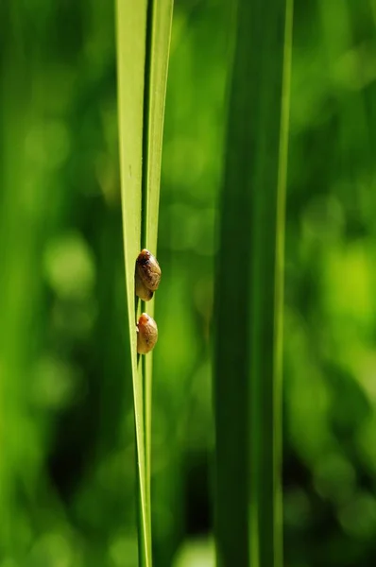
<question>How long is the spiral shell at (146, 275), measured along its longest visible side (centimeters)? No need to be exact.</question>
<answer>1</answer>
<question>Looking at this photo, what's the depth of the spiral shell at (146, 275) (centimeters)? No need to be exact.</question>
<answer>22</answer>
